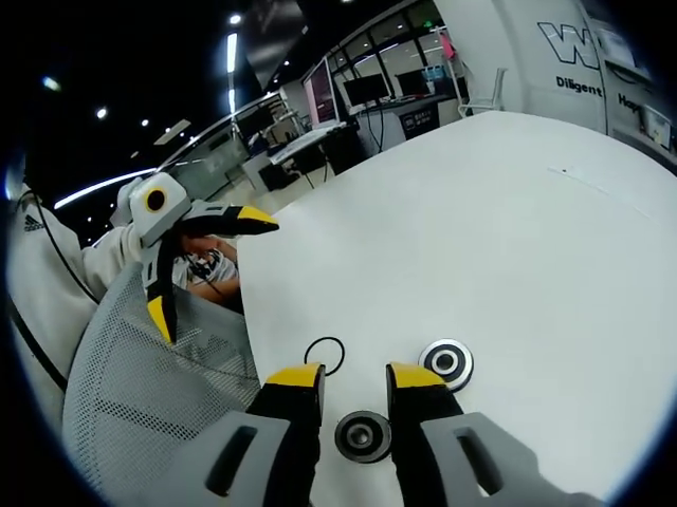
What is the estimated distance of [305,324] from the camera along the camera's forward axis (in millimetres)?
242

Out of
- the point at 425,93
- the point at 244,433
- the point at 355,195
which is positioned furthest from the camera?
the point at 425,93

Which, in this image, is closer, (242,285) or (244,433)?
(244,433)

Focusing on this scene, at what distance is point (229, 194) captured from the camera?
477.8 centimetres

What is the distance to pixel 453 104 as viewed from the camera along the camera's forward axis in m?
1.710

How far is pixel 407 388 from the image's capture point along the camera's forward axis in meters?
0.081

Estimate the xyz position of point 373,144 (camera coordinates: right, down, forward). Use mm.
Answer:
(265, -1196, 2095)

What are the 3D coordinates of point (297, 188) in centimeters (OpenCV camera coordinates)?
(-76.8, -107.7, 322.4)

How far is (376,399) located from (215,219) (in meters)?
0.244

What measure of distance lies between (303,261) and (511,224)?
11.80 inches

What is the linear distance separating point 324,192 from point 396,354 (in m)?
0.432

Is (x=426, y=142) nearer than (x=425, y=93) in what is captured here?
Yes

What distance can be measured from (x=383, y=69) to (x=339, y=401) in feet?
15.151

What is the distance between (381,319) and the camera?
0.211 m

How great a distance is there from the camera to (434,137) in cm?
57.4

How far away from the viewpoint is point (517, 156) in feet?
1.115

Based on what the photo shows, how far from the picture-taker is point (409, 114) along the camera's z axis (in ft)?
5.668

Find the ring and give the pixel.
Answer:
(323, 354)
